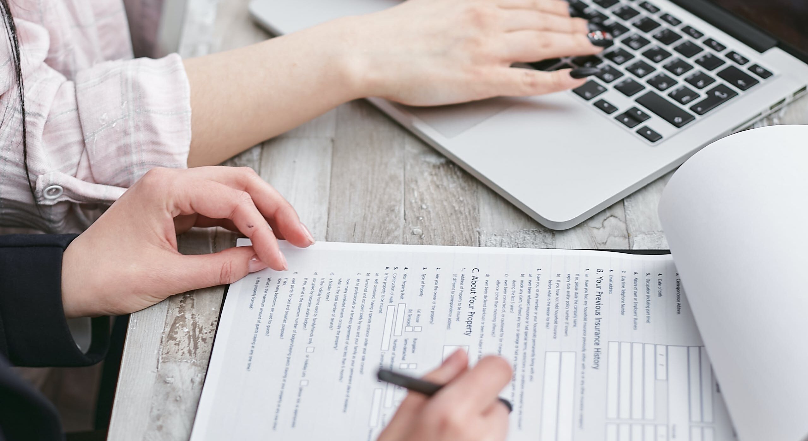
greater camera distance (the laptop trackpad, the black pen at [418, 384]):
the laptop trackpad
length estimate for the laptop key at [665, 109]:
3.9 cm
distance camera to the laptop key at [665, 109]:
68.4 cm
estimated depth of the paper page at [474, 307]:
58.0 cm
